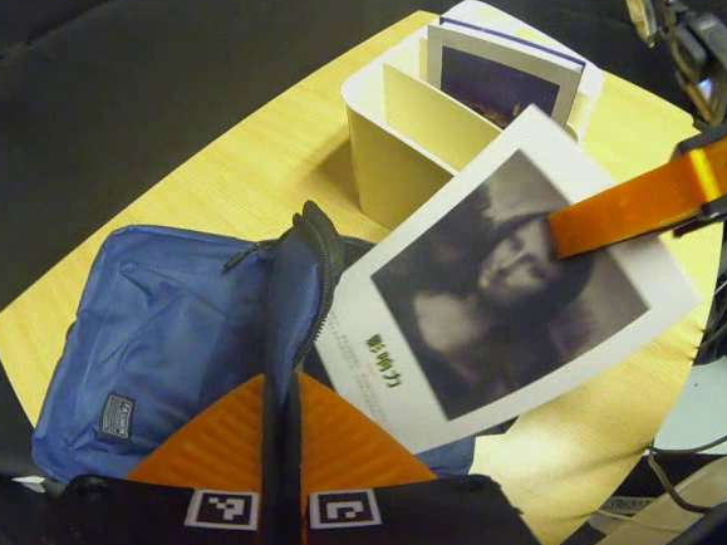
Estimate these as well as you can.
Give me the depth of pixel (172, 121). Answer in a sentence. The distance between the camera and pixel (172, 121) comes out to 0.412 meters.
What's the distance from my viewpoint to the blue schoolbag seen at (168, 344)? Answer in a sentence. From where the picture was taken, the blue schoolbag seen at (168, 344) is about 0.307 meters away.
